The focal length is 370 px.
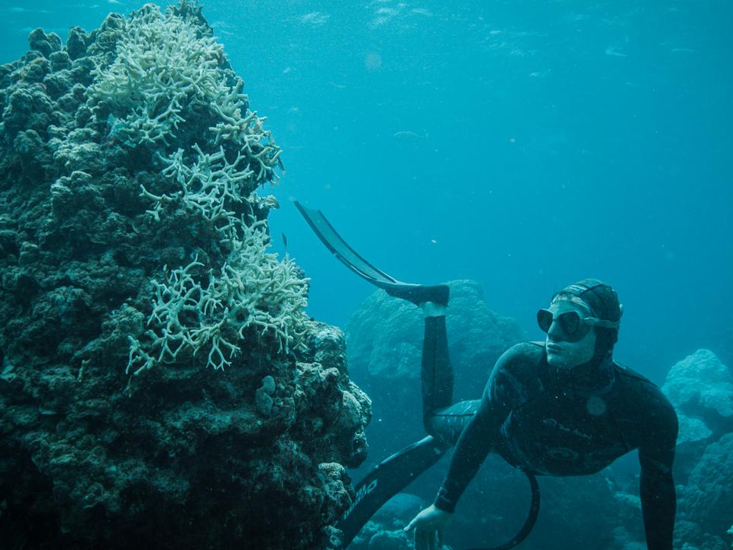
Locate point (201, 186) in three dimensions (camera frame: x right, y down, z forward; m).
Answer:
(-1.47, -0.79, 3.26)

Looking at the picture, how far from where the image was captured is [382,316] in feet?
53.2

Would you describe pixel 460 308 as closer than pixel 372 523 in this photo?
No

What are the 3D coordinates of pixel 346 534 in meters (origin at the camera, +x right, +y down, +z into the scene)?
(-0.27, 3.31, 4.76)

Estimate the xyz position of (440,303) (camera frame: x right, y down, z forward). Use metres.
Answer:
(1.24, 0.49, 6.45)

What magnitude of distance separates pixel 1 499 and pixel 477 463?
13.9ft

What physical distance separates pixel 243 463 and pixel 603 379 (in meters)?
3.60

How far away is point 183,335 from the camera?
2.44 m

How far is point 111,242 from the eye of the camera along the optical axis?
2877mm

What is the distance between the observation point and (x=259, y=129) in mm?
3929

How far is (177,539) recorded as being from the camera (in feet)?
7.36

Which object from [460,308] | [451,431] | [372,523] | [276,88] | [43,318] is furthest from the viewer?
[276,88]

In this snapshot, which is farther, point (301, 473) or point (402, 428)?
point (402, 428)

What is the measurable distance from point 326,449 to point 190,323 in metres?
1.68

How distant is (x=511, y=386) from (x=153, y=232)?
3.97 meters

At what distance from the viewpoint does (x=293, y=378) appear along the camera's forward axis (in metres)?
2.96

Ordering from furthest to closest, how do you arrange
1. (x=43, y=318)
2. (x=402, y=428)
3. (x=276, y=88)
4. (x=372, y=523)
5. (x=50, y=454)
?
(x=276, y=88) → (x=402, y=428) → (x=372, y=523) → (x=43, y=318) → (x=50, y=454)

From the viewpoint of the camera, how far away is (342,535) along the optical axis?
438 cm

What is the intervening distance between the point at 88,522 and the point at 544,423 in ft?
14.1

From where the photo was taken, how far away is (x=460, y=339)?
13613 mm

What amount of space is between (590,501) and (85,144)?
43.6 ft

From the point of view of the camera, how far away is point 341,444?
3.69 m
